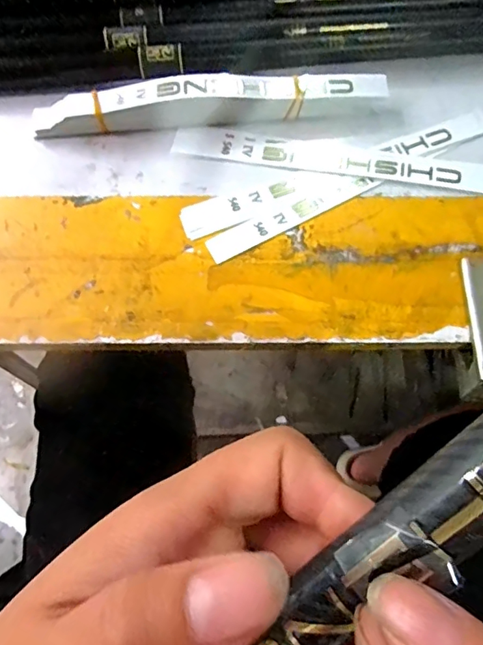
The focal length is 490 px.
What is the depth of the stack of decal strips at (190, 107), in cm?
35.3
